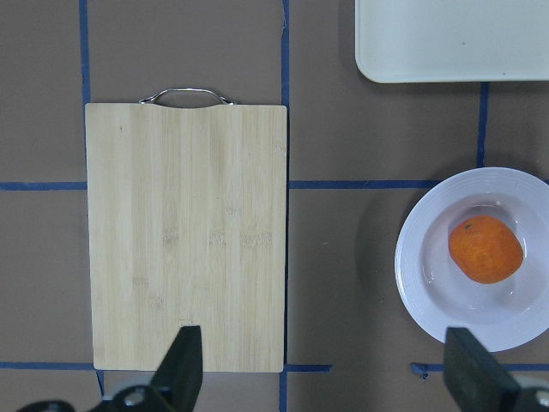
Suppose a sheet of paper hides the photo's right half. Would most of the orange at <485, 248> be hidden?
yes
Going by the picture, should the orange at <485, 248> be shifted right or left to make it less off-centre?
left
